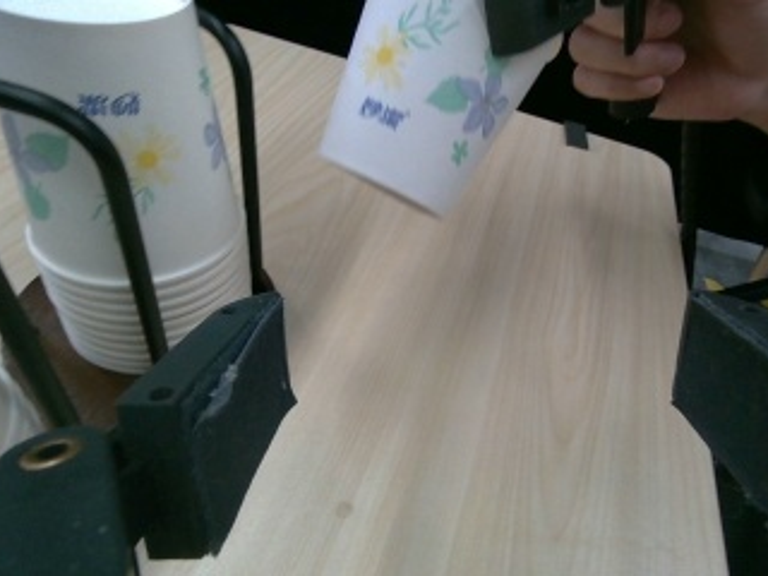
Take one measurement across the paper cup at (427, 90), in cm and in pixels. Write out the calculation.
Physical span ≈ 5.8 cm
Opposite edges: (350, 52), (501, 127)
Apparent span = √((501 − 350)² + (127 − 52)²) = 169 px
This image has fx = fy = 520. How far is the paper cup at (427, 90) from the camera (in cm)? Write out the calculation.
Depth = focal length × physical span / apparent span = 520 × 5.8 / 169 = 17.8 cm
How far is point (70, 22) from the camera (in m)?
0.125
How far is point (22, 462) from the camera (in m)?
0.059
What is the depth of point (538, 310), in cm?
29.8
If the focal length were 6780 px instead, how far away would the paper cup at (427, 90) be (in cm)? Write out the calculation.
Depth = focal length × physical span / apparent span = 6780 × 5.8 / 169 = 232.7 cm
